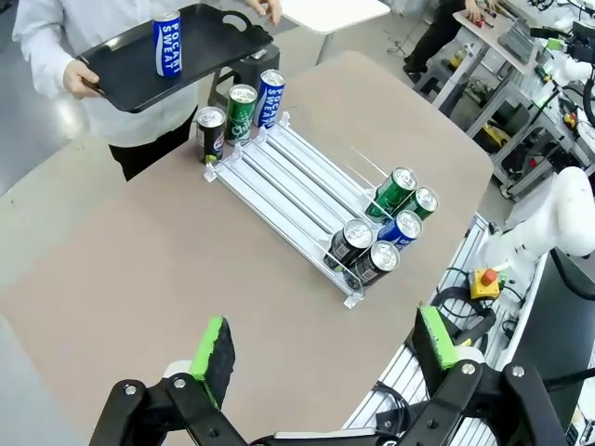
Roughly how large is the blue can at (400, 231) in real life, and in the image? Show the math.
Actual size: about 6.6 cm
Endpoints: (390, 241), (418, 215)
Size in pixels = sqrt((418 - 390)^2 + (241 - 215)^2) = 38 px
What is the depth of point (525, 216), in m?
1.94
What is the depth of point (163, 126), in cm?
90.9
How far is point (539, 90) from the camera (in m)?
1.45
